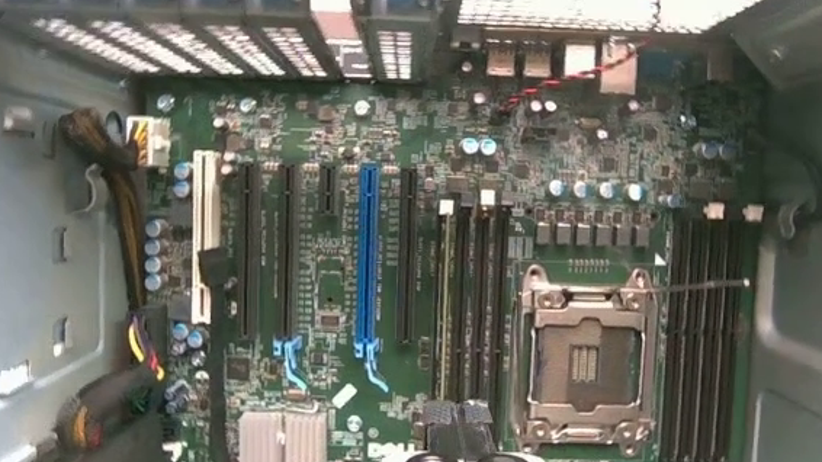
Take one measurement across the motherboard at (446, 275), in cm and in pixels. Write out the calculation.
Real span ≈ 32.2 cm
Edges: (152, 302), (753, 248)
Apparent span = sqrt((753 - 152)^2 + (302 - 248)^2) = 603 px
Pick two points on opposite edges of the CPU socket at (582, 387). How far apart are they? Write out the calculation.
Real span ≈ 8.4 cm
Edges: (581, 442), (585, 287)
Apparent span = sqrt((585 - 581)^2 + (442 - 287)^2) = 155 px
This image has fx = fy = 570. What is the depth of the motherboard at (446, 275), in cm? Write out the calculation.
Depth = focal length * real span / apparent span = 570 * 32.2 / 603 = 30.4 cm
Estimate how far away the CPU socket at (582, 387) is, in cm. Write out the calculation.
Depth = focal length * real span / apparent span = 570 * 8.4 / 155 = 30.9 cm
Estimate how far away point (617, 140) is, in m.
0.302
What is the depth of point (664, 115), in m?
0.302
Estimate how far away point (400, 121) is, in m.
0.298
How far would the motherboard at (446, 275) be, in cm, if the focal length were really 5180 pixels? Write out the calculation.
Depth = focal length * real span / apparent span = 5180 * 32.2 / 603 = 276.6 cm
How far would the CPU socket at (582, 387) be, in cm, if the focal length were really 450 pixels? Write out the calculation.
Depth = focal length * real span / apparent span = 450 * 8.4 / 155 = 24.4 cm
